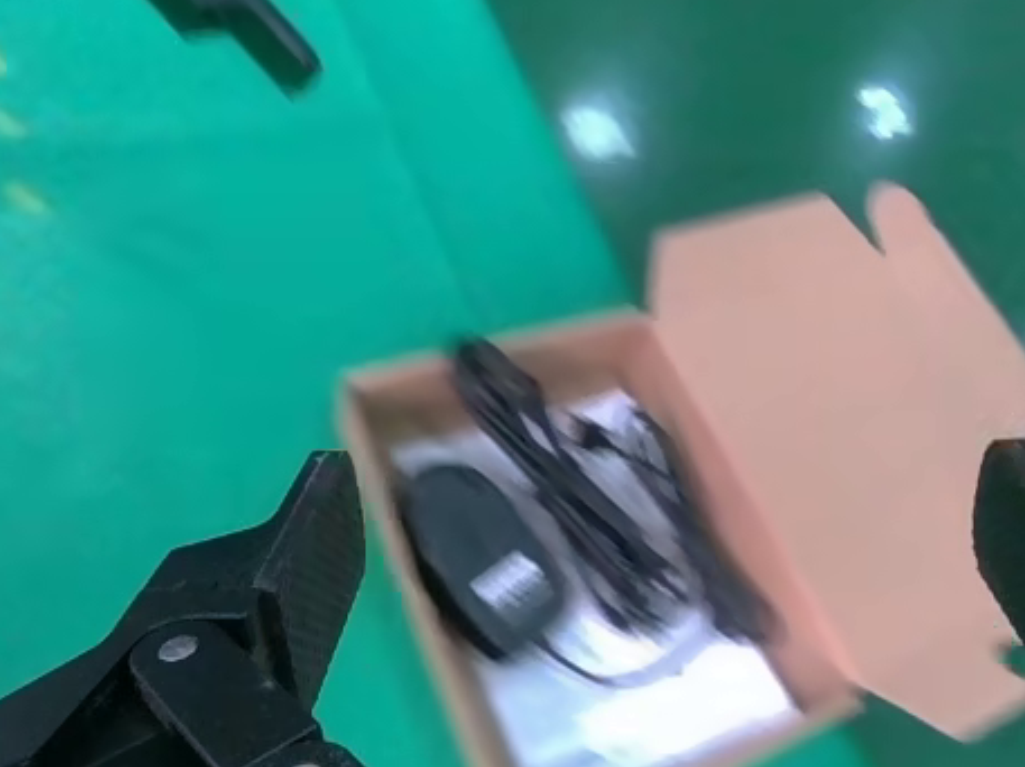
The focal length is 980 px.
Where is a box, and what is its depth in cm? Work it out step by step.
Position in the image: (826, 366)
Edge pixels: (653, 261), (833, 722)
Apparent size = √((833 − 653)² + (722 − 261)²) = 495 px
Physical size ≈ 27.2 cm
Depth = focal length × physical size / apparent size = 980 × 27.2 / 495 = 53.9 cm
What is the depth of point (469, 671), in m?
0.464
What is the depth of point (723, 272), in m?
0.581
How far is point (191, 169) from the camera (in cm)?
59.0
